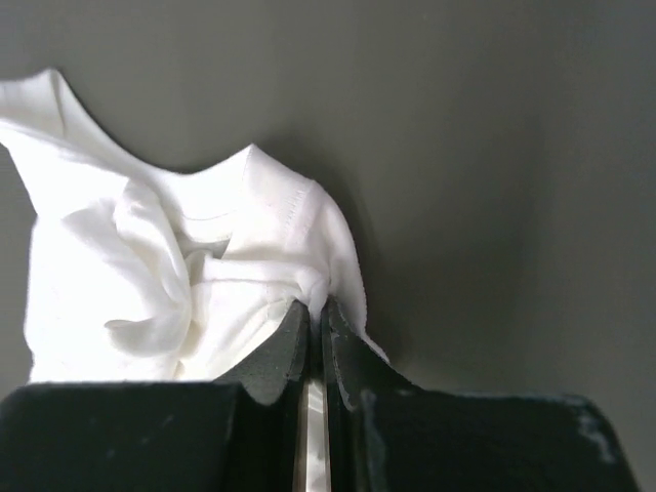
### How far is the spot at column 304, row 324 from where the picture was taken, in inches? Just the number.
4.4

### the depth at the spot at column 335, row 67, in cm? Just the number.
13.3

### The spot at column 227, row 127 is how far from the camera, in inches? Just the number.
6.4

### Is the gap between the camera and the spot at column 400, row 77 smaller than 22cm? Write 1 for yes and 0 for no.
1

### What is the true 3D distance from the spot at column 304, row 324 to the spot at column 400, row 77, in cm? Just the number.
8.0

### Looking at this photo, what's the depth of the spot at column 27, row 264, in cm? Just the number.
28.1

